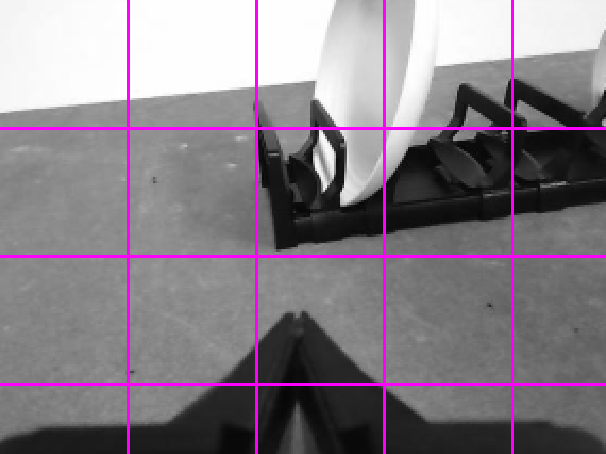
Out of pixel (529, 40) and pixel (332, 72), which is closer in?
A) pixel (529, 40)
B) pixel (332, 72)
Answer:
B
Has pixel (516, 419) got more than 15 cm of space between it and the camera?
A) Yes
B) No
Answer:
A
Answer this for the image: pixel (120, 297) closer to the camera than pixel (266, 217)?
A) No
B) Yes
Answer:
B
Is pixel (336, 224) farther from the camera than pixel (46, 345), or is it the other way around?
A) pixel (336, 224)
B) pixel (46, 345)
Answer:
A
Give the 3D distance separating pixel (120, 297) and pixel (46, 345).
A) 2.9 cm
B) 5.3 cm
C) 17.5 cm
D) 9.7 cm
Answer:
B
